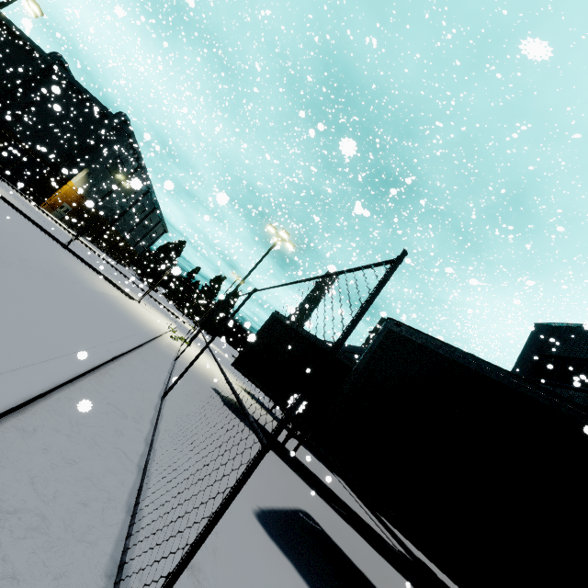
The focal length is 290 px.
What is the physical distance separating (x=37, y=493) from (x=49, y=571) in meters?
0.64

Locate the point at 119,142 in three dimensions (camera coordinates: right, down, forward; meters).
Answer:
(-24.46, -21.24, 41.31)

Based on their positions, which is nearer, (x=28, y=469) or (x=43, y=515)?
(x=43, y=515)

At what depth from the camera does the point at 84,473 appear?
276 centimetres

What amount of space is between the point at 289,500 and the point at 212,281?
6914cm

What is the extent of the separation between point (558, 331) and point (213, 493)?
74.0 ft

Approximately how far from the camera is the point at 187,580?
8.29ft

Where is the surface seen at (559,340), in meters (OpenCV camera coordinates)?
(16.19, 2.82, 17.89)

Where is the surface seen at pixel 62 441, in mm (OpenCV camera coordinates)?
(-2316, 1472, 2936)

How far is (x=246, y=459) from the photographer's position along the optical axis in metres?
7.06

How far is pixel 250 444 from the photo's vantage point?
8.61 meters

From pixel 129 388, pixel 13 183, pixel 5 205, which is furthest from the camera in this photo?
pixel 13 183

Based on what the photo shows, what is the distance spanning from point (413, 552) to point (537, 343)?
15.4 m

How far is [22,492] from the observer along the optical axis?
2.17 metres

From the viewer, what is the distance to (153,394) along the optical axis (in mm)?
6098

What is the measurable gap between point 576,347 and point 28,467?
23455 millimetres

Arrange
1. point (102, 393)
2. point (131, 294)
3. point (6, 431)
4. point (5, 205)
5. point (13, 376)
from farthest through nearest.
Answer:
1. point (131, 294)
2. point (5, 205)
3. point (102, 393)
4. point (13, 376)
5. point (6, 431)

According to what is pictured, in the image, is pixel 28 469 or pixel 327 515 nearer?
pixel 28 469

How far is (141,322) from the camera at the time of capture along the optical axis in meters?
12.4

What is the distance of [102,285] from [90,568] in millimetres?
16036

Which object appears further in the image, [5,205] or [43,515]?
[5,205]

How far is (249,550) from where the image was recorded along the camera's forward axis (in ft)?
12.5

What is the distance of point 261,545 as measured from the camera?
4.11 m
